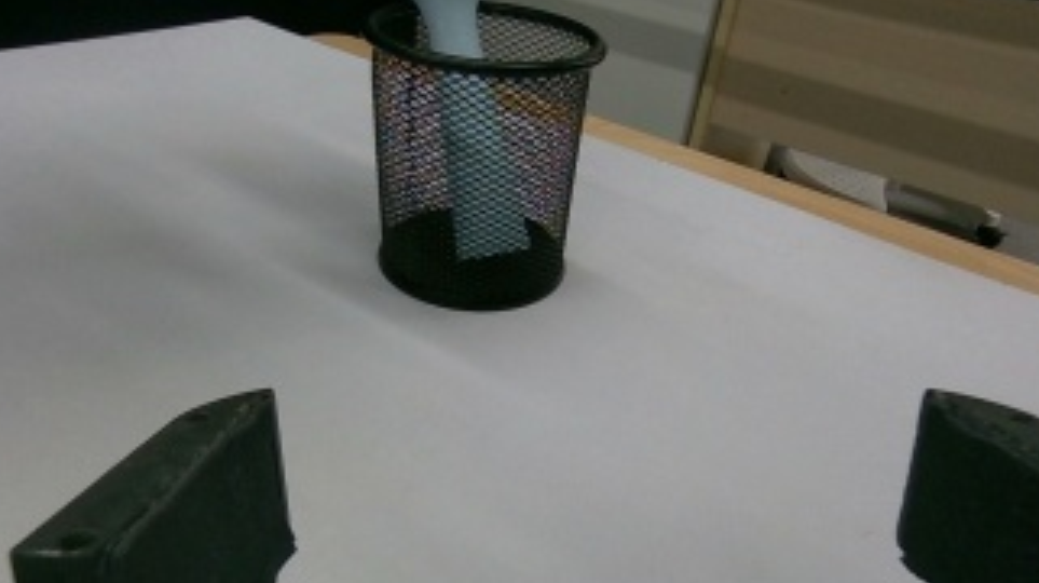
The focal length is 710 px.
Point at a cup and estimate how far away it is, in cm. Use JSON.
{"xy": [542, 147], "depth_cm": 25.6}
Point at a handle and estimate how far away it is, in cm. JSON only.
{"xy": [467, 166], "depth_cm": 25.3}
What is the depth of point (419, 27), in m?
0.276
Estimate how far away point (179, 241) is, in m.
0.306
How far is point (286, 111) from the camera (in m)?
0.442
